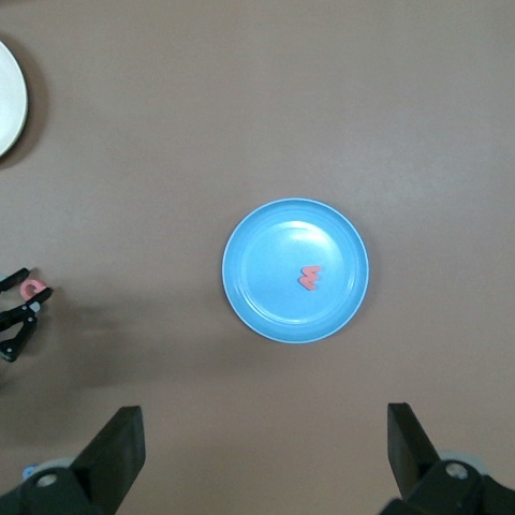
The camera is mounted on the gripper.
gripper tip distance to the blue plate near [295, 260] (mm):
416
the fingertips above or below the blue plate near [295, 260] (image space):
below
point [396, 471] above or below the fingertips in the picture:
below
